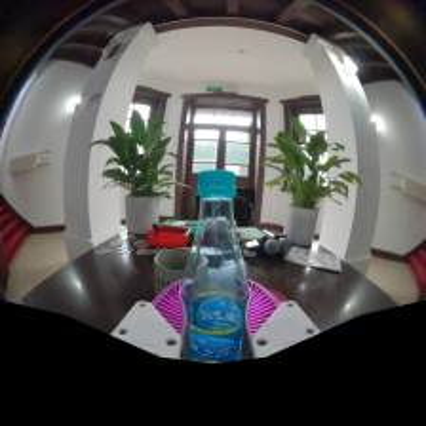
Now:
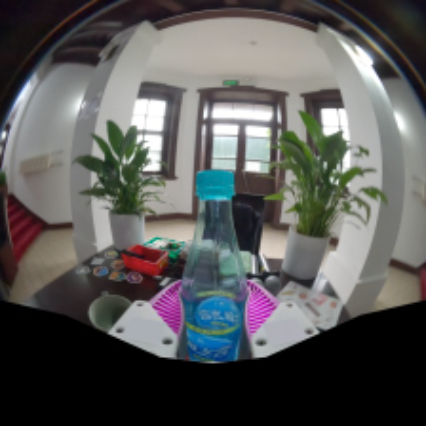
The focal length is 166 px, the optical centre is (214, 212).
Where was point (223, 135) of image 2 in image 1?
[204, 140]
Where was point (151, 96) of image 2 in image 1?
[137, 99]
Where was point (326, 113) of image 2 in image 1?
[304, 118]
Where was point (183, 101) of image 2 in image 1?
[167, 106]
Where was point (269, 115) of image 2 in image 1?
[248, 120]
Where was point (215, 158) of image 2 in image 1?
[196, 162]
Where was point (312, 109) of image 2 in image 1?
[291, 115]
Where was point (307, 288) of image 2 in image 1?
[307, 249]
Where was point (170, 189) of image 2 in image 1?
hidden
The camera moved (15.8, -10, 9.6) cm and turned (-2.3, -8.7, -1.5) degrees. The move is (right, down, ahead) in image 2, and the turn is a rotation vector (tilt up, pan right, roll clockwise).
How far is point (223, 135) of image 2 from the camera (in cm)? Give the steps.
Same point in image 1: (204, 140)
Lens distortion: too large to triangulate
Estimated depth: about 344.0 cm
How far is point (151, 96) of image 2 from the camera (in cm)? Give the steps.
Same point in image 1: (137, 99)
Lens distortion: too large to triangulate
Estimated depth: about 279.6 cm
